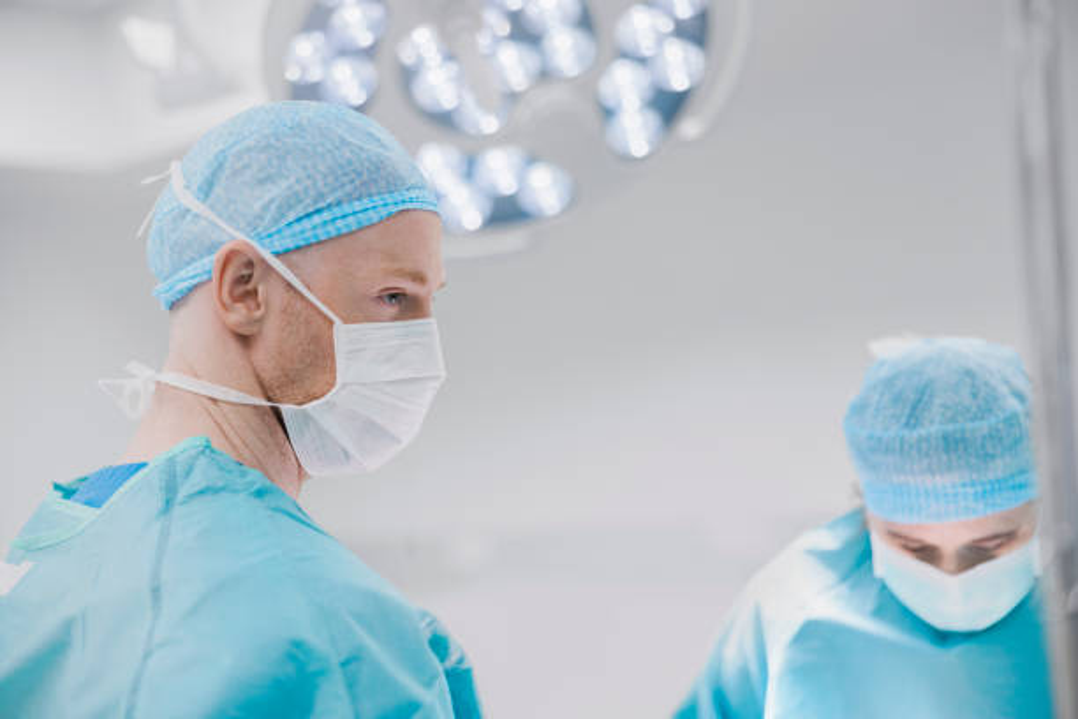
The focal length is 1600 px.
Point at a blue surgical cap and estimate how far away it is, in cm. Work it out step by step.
Position in the image: (280, 187)
Edge pixels: (150, 233), (400, 148)
Span in the image = sqrt((400 - 150)^2 + (233 - 148)^2) = 264 px
Real span ≈ 18.5 cm
Distance from the camera = focal length * real span / span in the image = 1600 * 18.5 / 264 = 112.1 cm
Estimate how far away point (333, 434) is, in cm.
115.2
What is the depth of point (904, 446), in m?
1.452
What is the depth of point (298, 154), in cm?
111.8
